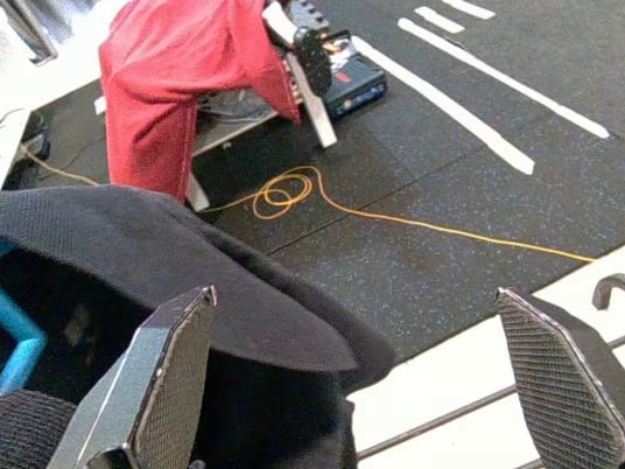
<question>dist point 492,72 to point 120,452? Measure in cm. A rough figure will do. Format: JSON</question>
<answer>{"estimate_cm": 151}</answer>
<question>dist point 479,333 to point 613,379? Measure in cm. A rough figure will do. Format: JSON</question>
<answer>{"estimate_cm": 86}</answer>
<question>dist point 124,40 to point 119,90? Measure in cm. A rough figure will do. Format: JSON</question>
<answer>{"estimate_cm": 20}</answer>
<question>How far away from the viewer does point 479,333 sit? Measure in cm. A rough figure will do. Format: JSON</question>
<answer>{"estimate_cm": 88}</answer>
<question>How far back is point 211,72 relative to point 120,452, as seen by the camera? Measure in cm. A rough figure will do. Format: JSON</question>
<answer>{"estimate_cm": 100}</answer>
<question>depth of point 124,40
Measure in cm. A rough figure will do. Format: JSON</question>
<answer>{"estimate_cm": 120}</answer>
